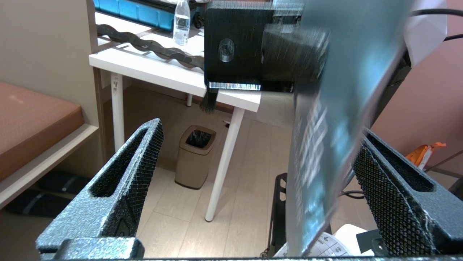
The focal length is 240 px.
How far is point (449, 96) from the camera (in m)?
1.797
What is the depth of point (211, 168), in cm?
152.1
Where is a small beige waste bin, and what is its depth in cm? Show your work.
Position in the image: (198, 137)
Endpoints: (187, 187), (200, 126)
Apparent size = sqrt((200 - 187)**2 + (187 - 126)**2) = 62 px
True size ~ 35.2 cm
Distance = focal length * true size / apparent size = 240 * 35.2 / 62 = 136.3 cm
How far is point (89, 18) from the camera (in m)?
0.716
